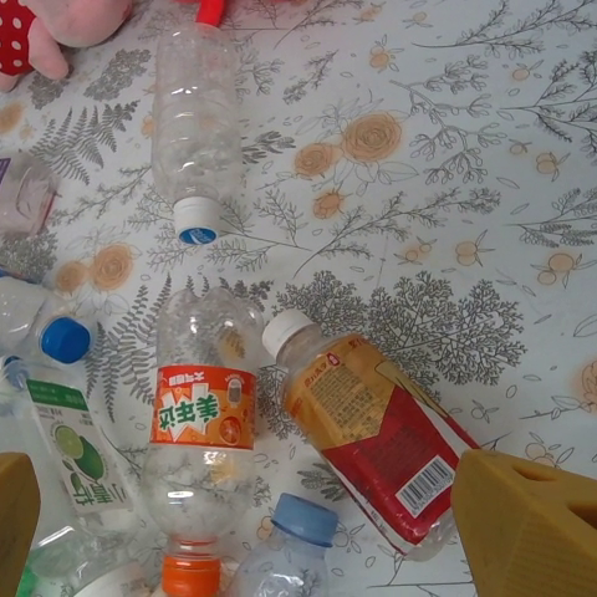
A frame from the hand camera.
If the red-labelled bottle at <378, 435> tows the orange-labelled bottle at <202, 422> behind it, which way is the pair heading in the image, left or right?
Right.

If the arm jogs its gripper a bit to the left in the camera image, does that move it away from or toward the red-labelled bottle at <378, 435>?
Away from.

